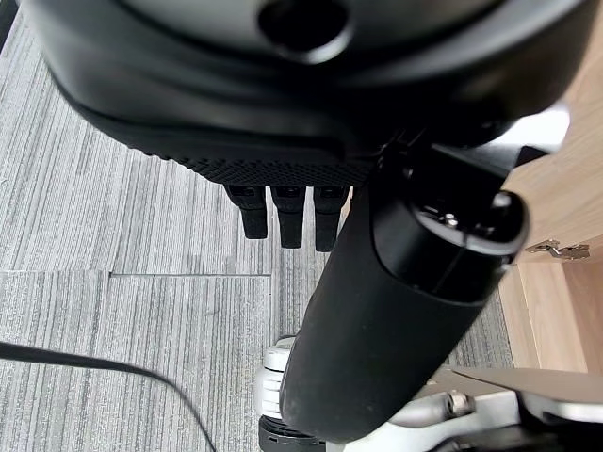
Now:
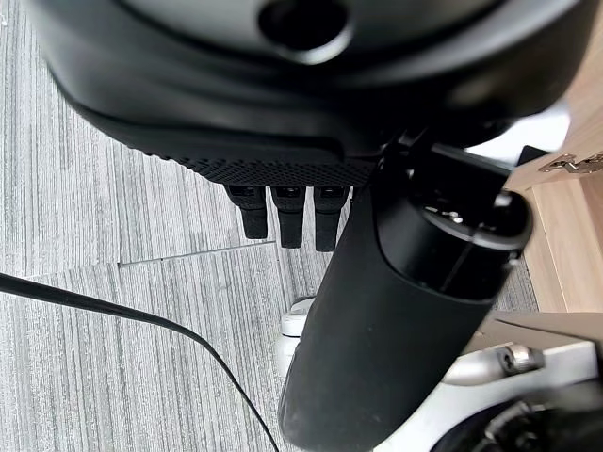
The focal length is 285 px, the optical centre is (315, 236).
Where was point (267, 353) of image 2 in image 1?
[242, 389]
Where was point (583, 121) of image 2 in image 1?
[569, 212]
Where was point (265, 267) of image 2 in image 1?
[255, 299]
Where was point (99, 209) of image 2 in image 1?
[104, 217]
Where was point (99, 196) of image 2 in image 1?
[107, 205]
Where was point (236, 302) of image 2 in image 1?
[221, 330]
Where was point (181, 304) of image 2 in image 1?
[164, 324]
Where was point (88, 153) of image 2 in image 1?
[106, 164]
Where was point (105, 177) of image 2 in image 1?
[117, 188]
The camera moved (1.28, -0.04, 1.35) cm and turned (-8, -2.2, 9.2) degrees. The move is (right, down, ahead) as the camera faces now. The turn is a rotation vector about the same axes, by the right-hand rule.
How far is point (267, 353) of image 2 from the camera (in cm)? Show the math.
Match in image 1: (242, 389)
Lens distortion: small
With the camera's turn undone = (242, 389) rotated by (8, 2.2, -9.2) degrees = (278, 348)
Parallax in x = 278 - 267 = 11 px
Pixels from centre = 278 - 315 = -37 px
Depth = (focal length · move right - pixels from centre · move ahead) / parallax = (285 · 1.28 - (-37) · 1.35) / 11 = (364.8 - (-49.95)) / 11 = 414.75 / 11 = 37.7 cm
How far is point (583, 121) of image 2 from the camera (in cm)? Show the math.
Match in image 1: (569, 212)
Lens distortion: small
With the camera's turn undone = (569, 212) rotated by (8, 2.2, -9.2) degrees = (587, 125)
Parallax in x = 587 - 583 = 4 px, too small to triangulate
Depth ≈ 22.8 cm
